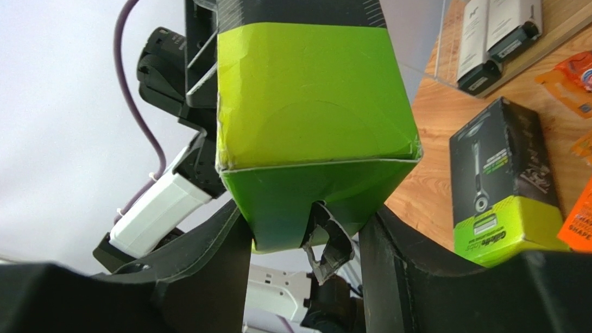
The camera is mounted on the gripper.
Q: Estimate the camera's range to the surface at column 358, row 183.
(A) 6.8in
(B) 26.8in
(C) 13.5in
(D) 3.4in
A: (D) 3.4in
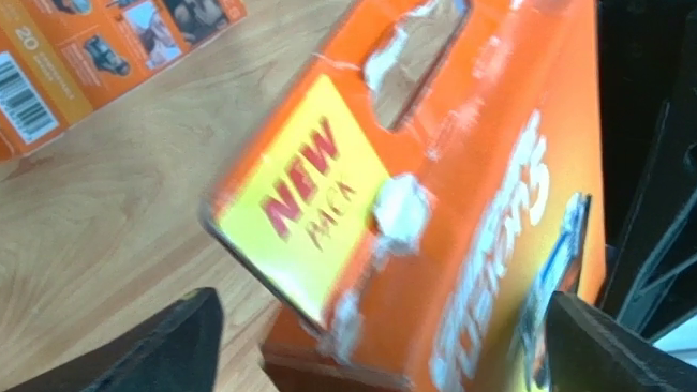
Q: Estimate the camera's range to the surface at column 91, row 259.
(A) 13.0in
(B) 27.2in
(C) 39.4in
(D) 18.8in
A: (A) 13.0in
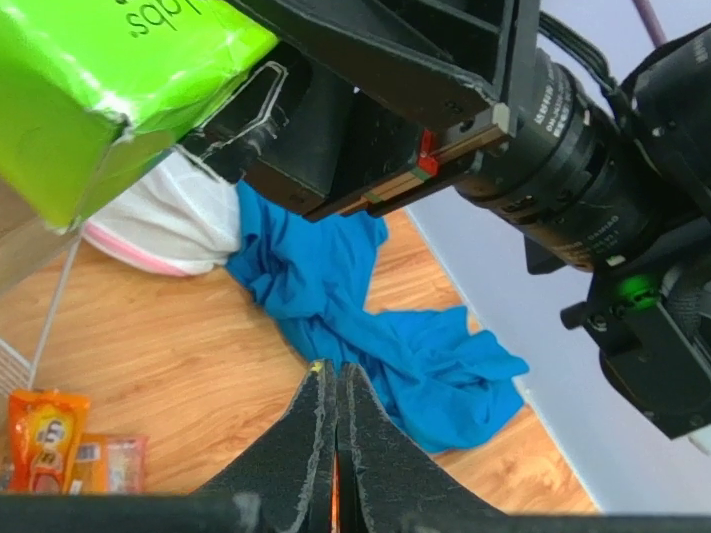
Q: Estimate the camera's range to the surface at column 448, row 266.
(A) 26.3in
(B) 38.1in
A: (B) 38.1in
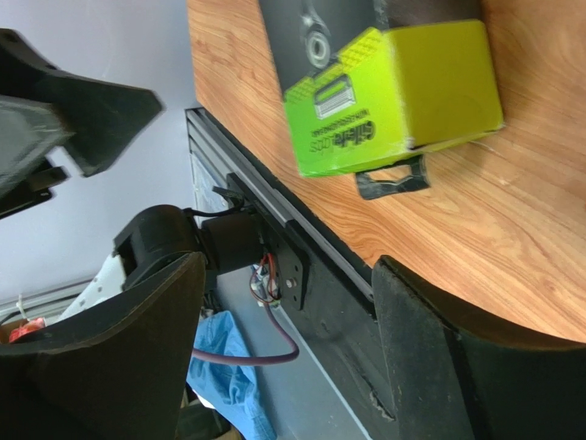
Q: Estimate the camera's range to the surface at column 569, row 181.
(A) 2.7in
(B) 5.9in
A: (B) 5.9in
